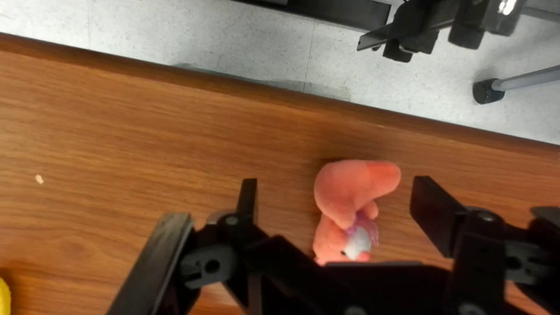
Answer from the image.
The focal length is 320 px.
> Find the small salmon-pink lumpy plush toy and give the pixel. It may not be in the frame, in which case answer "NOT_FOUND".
column 338, row 188
